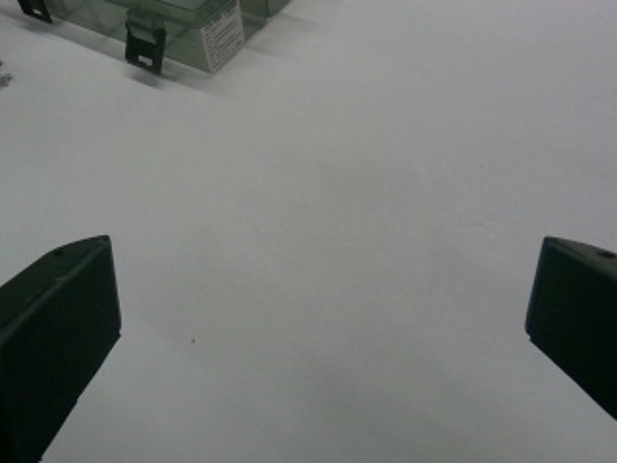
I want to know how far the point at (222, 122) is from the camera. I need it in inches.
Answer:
9.1 inches.
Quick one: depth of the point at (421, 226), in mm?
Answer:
194 millimeters.
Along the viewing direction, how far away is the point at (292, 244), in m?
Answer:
0.191 meters.
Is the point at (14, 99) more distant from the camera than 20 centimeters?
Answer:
Yes.
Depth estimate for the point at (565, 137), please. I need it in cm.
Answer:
21.9 centimeters.
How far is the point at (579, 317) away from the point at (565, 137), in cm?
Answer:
17.2 centimeters.
